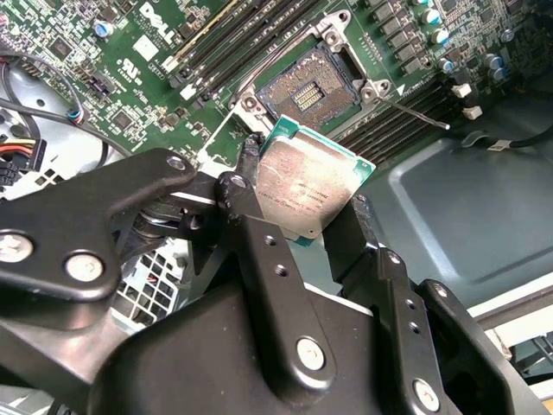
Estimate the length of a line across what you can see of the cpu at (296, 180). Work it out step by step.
True size ~ 4.2 cm
Opposite edges: (259, 158), (342, 207)
Size in the image = sqrt((342 - 259)**2 + (207 - 158)**2) = 96 px
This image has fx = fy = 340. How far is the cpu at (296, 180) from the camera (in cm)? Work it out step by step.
Depth = focal length * true size / size in the image = 340 * 4.2 / 96 = 14.9 cm
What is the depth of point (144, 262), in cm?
31.7
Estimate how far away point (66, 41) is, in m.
0.23
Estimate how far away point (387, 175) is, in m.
0.28
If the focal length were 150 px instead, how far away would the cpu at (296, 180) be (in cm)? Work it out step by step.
Depth = focal length * true size / size in the image = 150 * 4.2 / 96 = 6.6 cm
